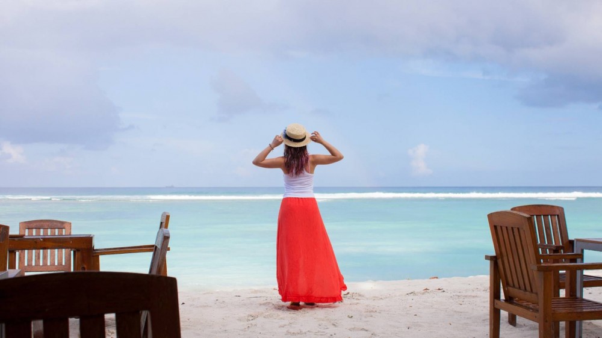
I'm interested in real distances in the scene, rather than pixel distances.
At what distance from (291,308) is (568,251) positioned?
2.29 metres

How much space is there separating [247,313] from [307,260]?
0.67 metres

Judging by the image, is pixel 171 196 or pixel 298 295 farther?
pixel 171 196

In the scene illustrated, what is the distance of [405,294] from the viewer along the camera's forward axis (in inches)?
232

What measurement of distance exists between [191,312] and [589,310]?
10.4ft

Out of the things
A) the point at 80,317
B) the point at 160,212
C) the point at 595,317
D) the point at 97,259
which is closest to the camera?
the point at 80,317

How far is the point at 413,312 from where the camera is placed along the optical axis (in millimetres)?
4953

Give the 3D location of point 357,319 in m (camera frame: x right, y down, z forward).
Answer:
(0.45, 1.21, 4.71)

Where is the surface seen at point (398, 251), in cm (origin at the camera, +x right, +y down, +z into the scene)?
(175, 149, 1054)

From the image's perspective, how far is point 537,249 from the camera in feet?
9.86

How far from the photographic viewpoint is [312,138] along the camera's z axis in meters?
5.31

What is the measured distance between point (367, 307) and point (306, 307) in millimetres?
546

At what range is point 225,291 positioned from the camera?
6.22 metres

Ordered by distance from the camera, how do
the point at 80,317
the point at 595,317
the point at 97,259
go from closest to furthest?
the point at 80,317, the point at 595,317, the point at 97,259

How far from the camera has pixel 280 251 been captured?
5.20 metres

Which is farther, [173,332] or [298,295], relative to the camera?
[298,295]

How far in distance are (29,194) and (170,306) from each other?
4360cm

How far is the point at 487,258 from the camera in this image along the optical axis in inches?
138

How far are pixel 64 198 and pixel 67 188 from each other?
78.9 feet

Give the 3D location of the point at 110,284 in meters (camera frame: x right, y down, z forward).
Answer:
(-0.37, 0.23, 1.15)

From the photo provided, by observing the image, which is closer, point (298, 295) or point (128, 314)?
point (128, 314)

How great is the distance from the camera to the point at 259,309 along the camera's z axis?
5164 millimetres

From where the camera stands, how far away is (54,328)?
1.14 meters
